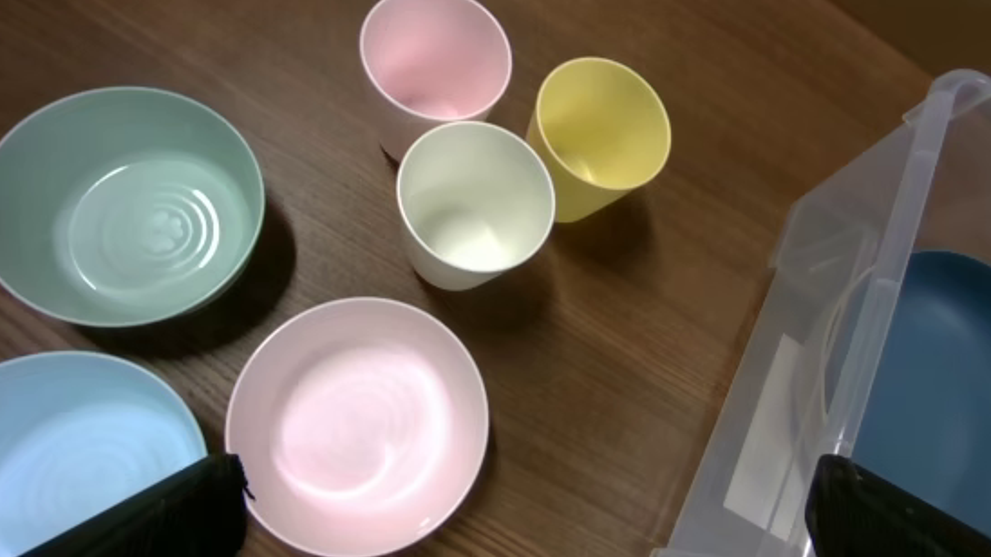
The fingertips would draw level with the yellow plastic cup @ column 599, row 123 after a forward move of 29.4 cm.
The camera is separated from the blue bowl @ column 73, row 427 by 27.9 cm.
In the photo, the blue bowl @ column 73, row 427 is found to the left of the gripper.
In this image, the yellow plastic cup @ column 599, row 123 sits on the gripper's right.
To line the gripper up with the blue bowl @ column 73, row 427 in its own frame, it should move 21.9 cm to the left and 11.6 cm down.
